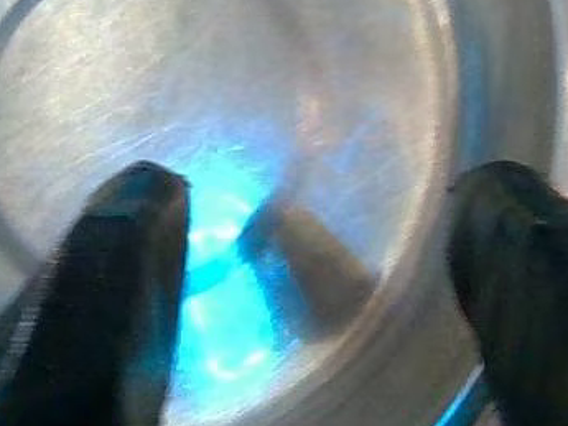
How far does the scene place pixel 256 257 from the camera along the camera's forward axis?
0.436 feet

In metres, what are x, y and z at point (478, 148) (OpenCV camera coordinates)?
(0.037, -0.012, 0.124)

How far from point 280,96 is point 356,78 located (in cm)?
1.6

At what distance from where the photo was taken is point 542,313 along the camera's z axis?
0.240 feet

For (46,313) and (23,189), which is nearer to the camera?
(46,313)

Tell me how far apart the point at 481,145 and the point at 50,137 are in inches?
3.63

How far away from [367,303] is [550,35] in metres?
0.059

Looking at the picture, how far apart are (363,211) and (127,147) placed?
0.051m

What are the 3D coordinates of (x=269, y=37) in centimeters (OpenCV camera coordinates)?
(-0.3, -3.7, 13.5)

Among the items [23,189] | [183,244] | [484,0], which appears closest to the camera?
[183,244]

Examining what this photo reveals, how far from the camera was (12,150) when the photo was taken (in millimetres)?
148

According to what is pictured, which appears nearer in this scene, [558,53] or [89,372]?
[89,372]

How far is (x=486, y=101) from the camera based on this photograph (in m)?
0.122

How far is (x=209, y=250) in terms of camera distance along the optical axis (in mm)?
133

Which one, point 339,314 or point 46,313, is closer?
point 46,313

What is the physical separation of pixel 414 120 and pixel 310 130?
0.021m

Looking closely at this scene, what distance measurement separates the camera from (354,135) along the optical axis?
0.433 ft

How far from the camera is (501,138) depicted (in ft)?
0.390

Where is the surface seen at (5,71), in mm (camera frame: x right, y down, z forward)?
(-65, -33, 150)

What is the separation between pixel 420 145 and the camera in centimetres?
12.9

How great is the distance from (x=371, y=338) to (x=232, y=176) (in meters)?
0.042

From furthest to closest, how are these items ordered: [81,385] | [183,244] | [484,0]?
[484,0]
[183,244]
[81,385]

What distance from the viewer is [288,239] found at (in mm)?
132
